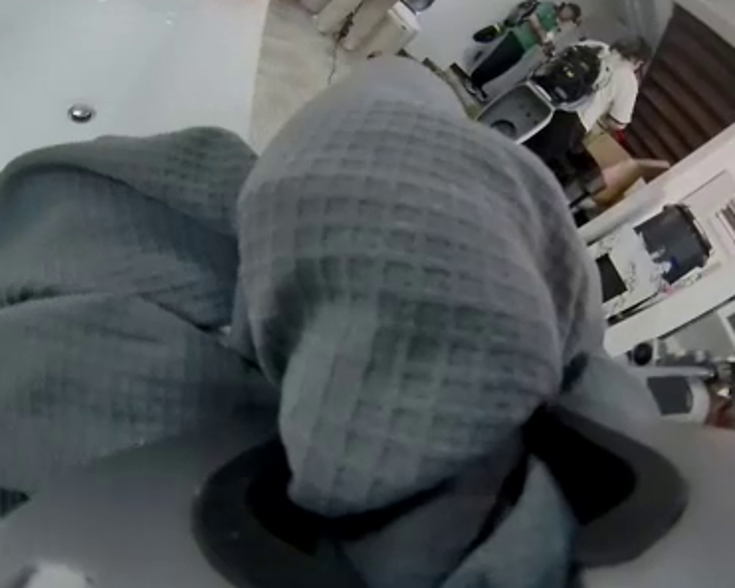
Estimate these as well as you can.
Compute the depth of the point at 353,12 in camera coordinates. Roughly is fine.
About 1.6 m
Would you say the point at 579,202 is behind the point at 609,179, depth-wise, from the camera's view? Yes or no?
Yes
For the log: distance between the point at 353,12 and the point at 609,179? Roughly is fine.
About 2.2 m
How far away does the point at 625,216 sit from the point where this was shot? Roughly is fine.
About 1.7 m
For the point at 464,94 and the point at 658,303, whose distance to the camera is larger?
The point at 464,94
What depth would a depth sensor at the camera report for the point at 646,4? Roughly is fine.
About 1.3 m
